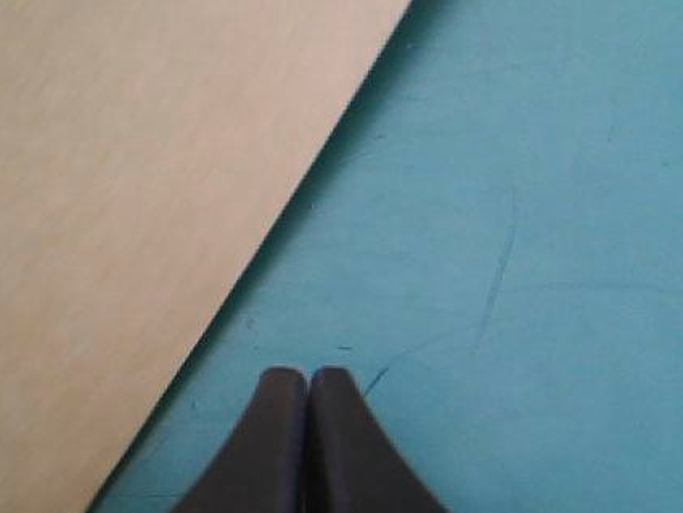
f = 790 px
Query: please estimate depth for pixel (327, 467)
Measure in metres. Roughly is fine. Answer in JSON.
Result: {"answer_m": 0.09}
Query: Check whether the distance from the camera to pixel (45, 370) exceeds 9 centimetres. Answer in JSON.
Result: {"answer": true}
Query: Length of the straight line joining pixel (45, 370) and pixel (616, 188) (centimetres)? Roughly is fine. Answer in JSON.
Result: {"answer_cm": 15}
